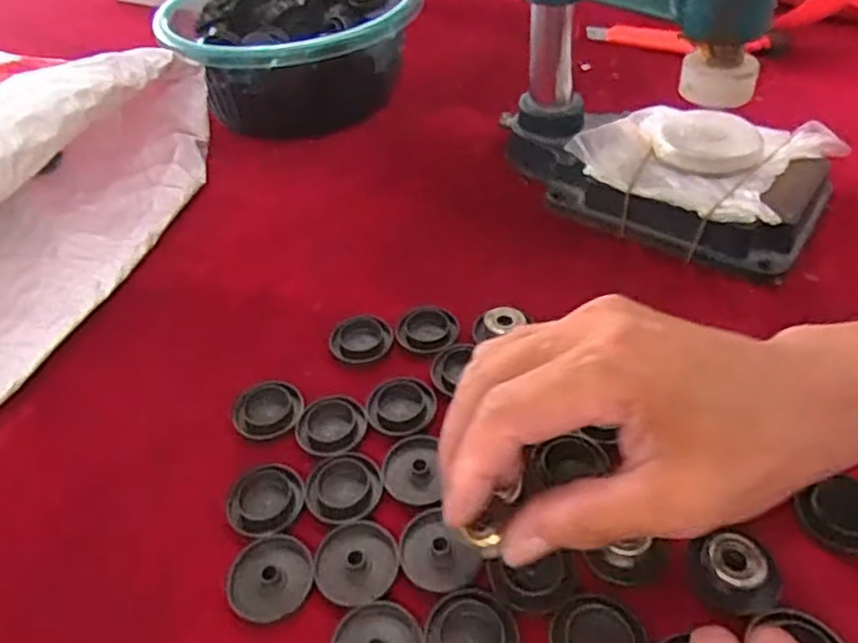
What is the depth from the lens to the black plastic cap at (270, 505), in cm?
30.3
